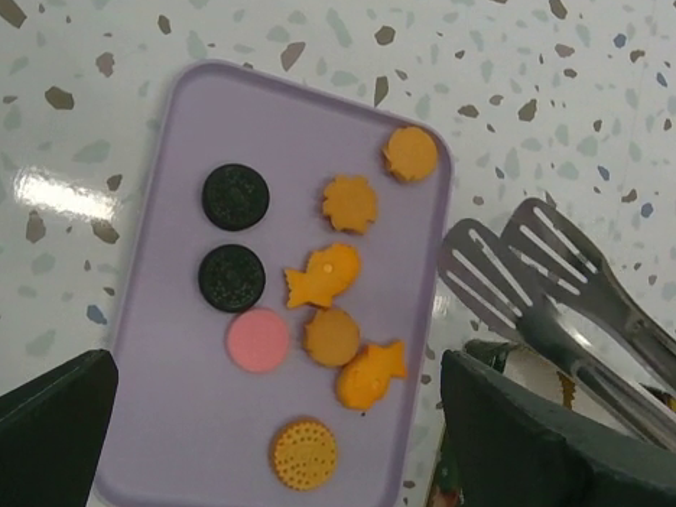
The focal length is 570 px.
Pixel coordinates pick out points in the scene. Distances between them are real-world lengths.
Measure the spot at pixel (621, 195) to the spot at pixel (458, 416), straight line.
They're about 45.5 centimeters apart.
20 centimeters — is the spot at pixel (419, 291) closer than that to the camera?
No.
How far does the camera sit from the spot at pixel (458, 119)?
Its depth is about 46.5 centimeters.
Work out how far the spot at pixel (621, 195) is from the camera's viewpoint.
That's 51.7 centimeters.
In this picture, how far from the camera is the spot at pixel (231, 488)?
It's 37.5 centimeters away.
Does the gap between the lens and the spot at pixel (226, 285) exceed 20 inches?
No.
